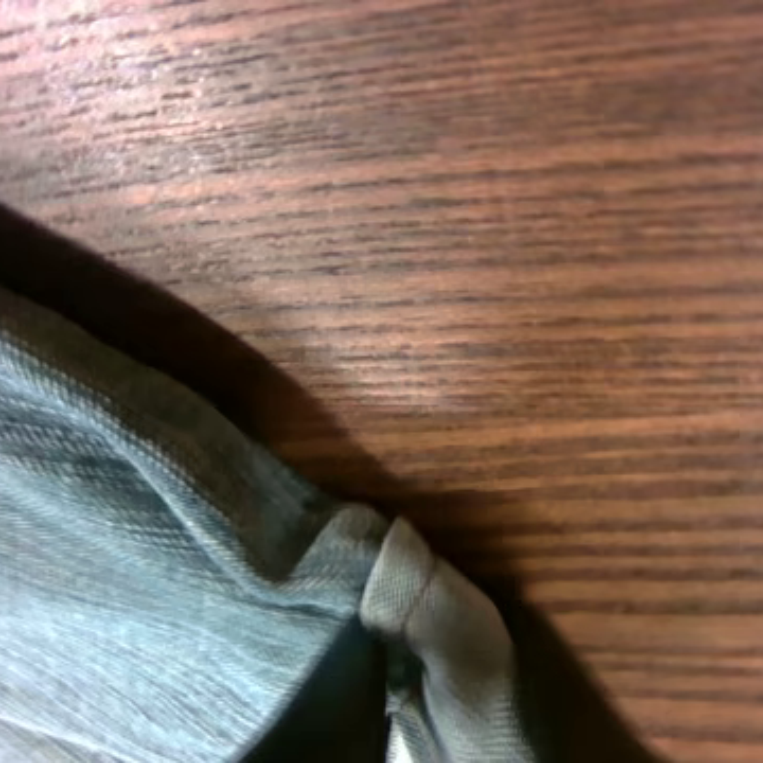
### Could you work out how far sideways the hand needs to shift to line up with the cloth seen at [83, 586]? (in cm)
5.7 centimetres to the left

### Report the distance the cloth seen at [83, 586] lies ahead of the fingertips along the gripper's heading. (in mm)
9 millimetres

